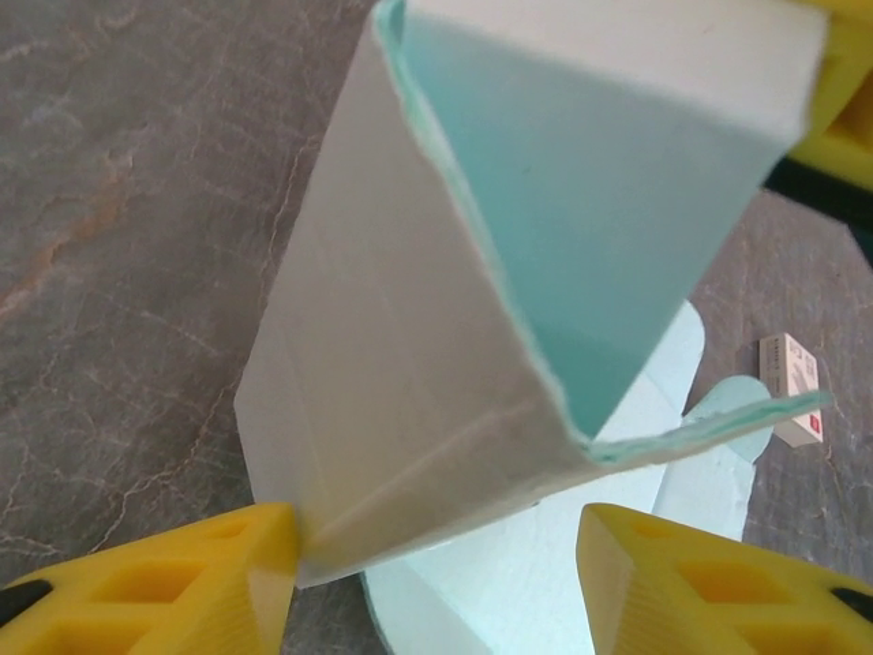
> The small white box at [789, 369] closer than 50 cm to the fingertips?
Yes.
> fingers to the paper box at [528, 183] how far
Roughly 6.5 cm.
